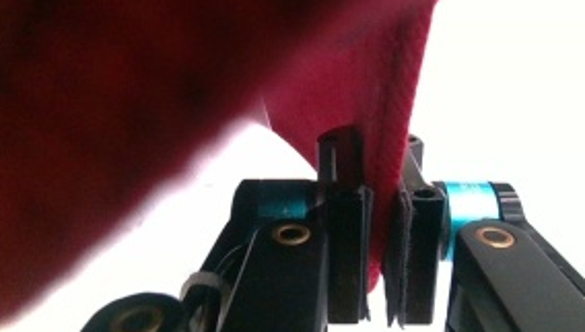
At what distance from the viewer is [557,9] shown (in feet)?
0.928

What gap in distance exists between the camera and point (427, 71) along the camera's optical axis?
0.897 ft

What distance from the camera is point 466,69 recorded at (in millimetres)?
268

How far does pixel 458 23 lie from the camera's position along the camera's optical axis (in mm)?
295

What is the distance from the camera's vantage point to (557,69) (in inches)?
9.91

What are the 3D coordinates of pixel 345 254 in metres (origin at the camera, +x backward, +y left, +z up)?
(-0.084, -0.010, -0.017)

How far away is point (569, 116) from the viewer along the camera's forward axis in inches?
9.11

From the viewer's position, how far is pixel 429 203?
79 mm

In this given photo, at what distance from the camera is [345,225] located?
0.274ft

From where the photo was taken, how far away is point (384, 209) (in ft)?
0.292
